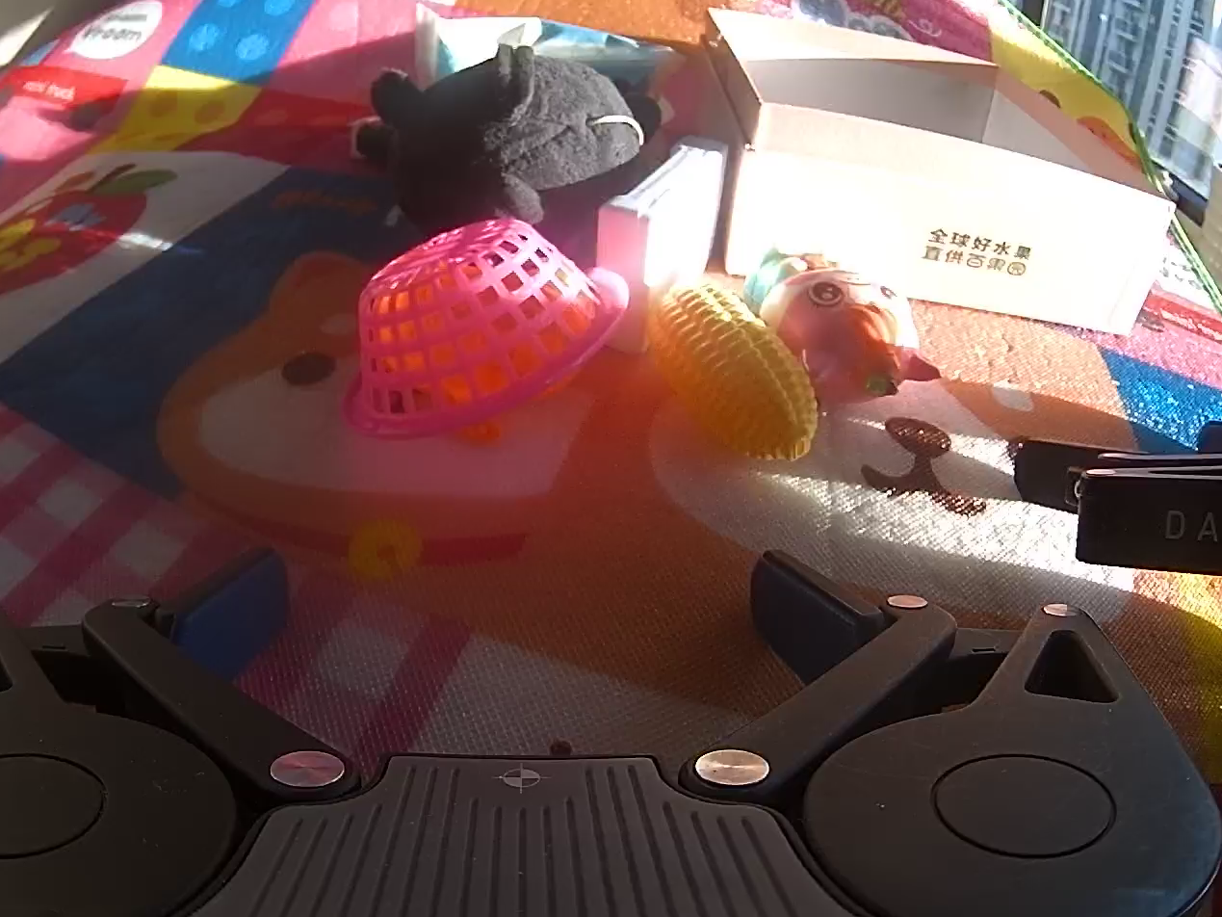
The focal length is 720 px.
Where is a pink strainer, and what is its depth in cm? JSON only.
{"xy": [476, 321], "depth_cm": 16.2}
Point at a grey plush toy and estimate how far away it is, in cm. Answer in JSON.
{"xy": [518, 125], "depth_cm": 20.7}
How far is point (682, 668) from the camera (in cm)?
13.8
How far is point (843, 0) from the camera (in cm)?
42.8
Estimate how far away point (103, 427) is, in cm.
18.6
